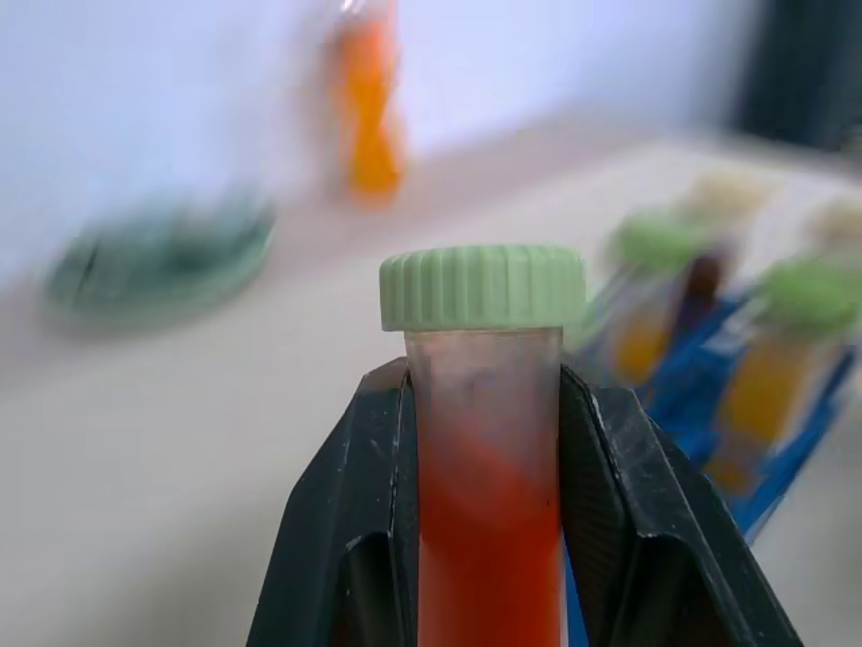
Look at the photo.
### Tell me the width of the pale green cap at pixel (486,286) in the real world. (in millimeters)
Roughly 12 mm.

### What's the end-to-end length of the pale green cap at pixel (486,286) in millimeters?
I'd put the pale green cap at pixel (486,286) at 32 mm.

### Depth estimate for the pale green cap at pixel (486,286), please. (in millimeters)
That's 75 mm.

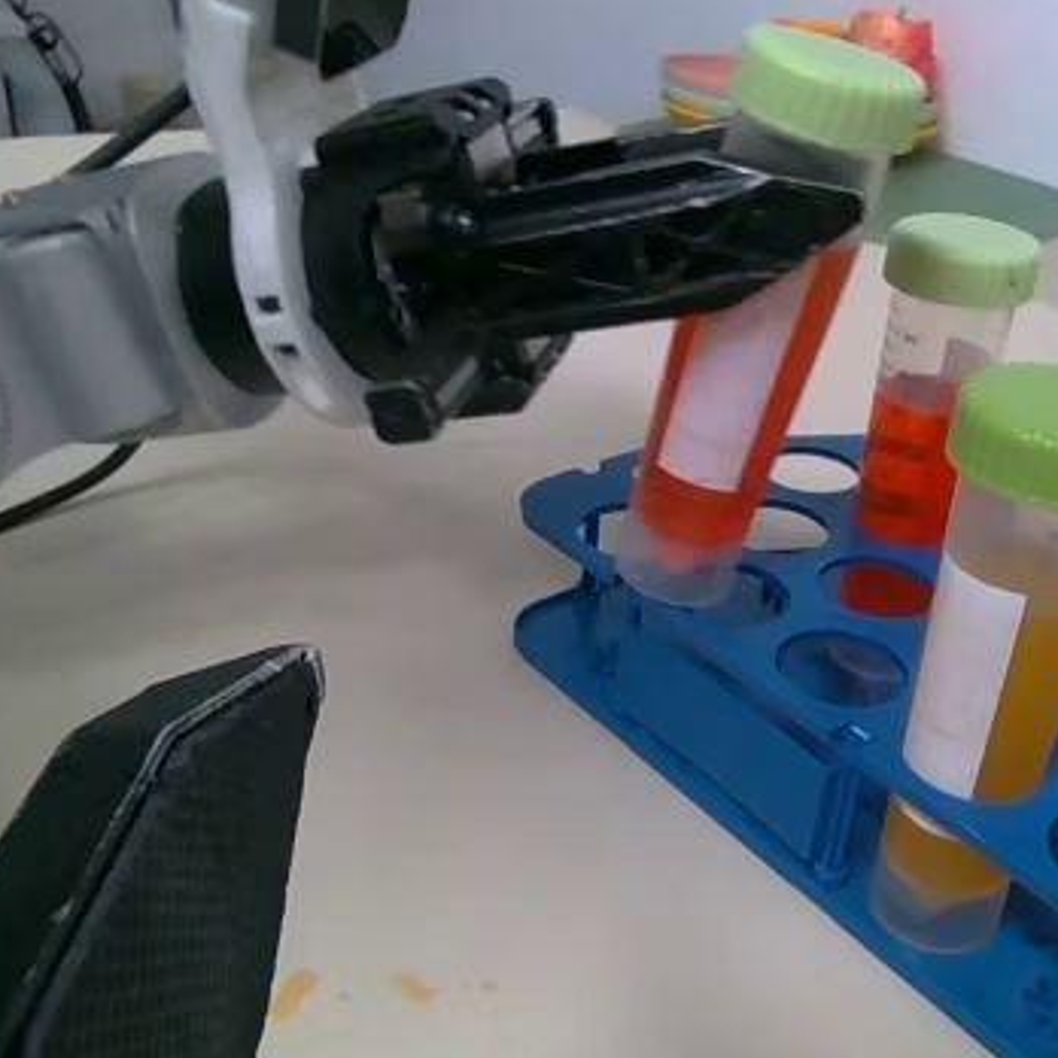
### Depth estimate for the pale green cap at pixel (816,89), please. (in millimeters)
That's 211 mm.

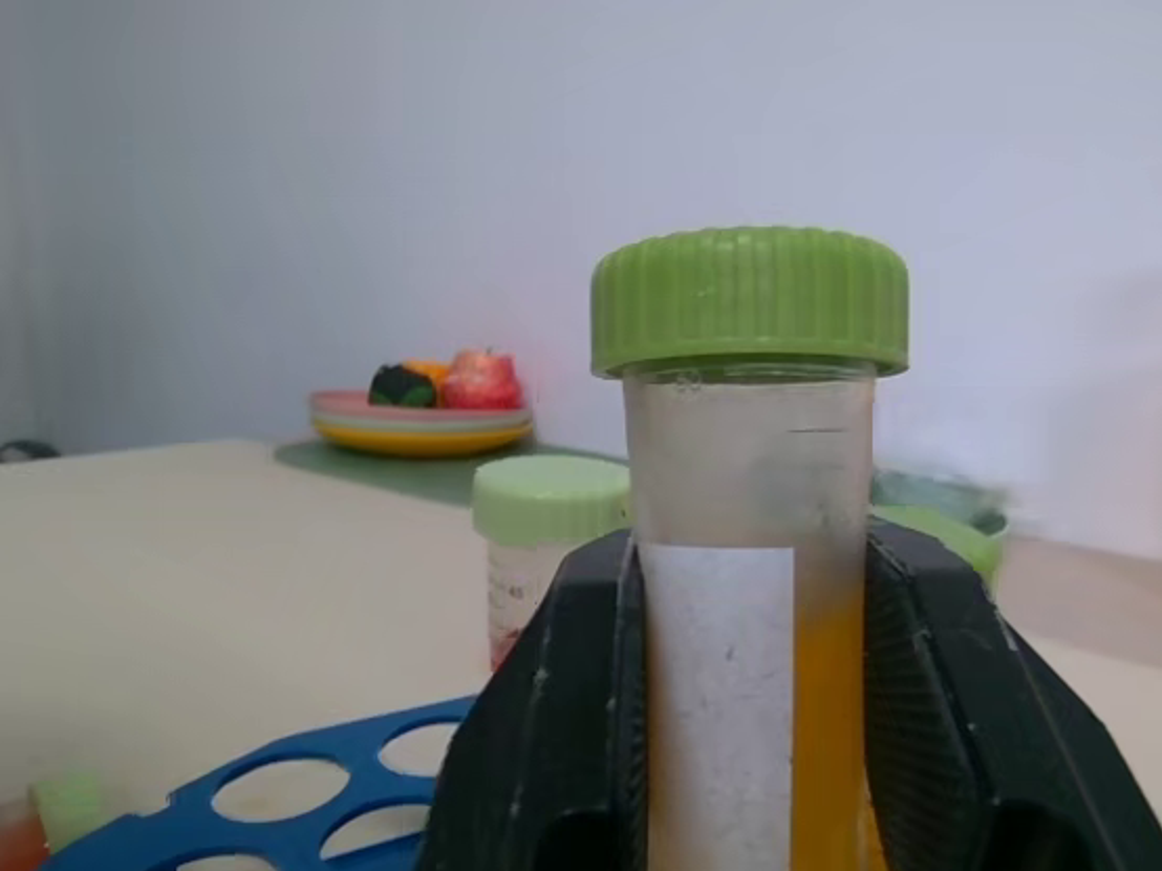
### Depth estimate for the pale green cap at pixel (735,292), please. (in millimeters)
That's 73 mm.

